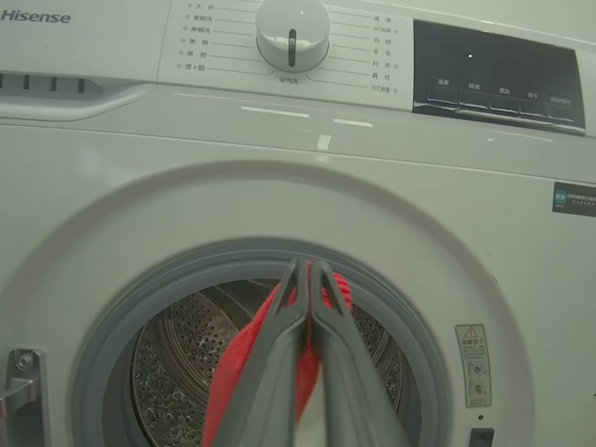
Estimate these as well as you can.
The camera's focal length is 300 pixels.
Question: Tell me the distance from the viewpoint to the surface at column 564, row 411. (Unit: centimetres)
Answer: 23.8 centimetres.

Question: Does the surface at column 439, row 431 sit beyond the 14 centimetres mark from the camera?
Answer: Yes.

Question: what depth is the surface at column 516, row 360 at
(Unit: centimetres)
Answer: 23.6 centimetres.

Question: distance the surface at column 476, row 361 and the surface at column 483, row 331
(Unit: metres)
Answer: 0.028 metres.

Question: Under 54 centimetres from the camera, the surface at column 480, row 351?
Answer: Yes.

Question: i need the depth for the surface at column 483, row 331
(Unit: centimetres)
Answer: 24.2 centimetres.

